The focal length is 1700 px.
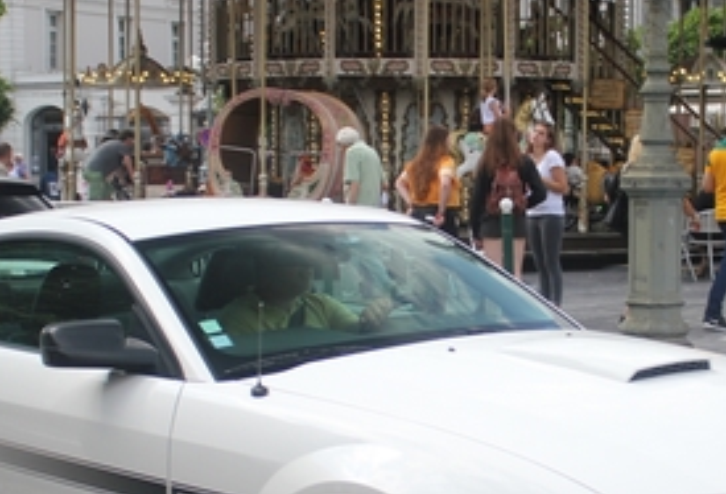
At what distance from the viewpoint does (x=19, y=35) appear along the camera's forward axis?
2733 inches

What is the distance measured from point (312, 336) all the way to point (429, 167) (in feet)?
35.2

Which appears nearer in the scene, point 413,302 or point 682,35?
point 413,302

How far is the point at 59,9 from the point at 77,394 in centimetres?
6666

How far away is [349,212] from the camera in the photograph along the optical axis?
579 cm

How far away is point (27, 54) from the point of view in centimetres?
6982

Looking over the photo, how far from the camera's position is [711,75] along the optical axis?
2819 centimetres

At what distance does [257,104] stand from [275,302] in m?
19.9

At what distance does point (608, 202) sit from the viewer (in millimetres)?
24551

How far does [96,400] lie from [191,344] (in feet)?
1.08

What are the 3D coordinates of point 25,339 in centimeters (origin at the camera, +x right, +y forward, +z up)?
(-106, 540, -29)

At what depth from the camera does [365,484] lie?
4.04m

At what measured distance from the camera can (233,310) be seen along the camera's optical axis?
16.6 feet

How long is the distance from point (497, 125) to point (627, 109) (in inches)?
480

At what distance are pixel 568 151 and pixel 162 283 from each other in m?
21.1

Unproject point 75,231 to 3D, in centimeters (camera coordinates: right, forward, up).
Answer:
(-90, 540, 5)

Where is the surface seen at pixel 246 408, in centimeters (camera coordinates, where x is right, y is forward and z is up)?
(-30, 448, -42)

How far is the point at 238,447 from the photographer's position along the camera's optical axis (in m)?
4.42

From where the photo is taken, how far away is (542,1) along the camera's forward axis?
82.5ft

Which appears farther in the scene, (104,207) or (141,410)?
(104,207)

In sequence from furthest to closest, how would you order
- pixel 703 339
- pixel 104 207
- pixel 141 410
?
1. pixel 703 339
2. pixel 104 207
3. pixel 141 410

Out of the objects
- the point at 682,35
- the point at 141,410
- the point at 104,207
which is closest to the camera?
the point at 141,410
